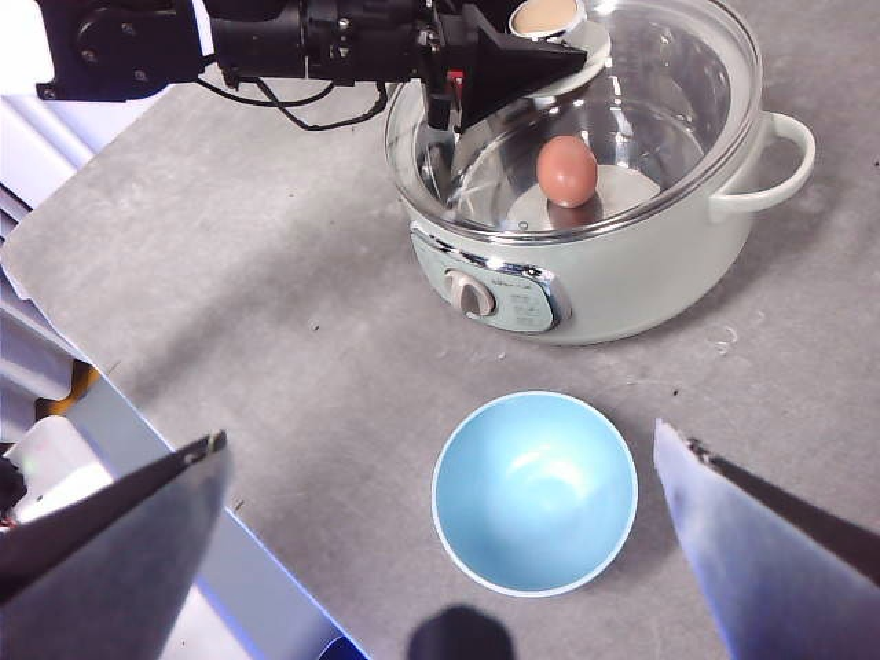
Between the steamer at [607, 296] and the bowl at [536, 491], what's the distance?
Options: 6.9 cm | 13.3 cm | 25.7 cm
13.3 cm
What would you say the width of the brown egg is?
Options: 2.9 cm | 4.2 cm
4.2 cm
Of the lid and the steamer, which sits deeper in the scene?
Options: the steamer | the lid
the lid
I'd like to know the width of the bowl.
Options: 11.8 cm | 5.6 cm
11.8 cm
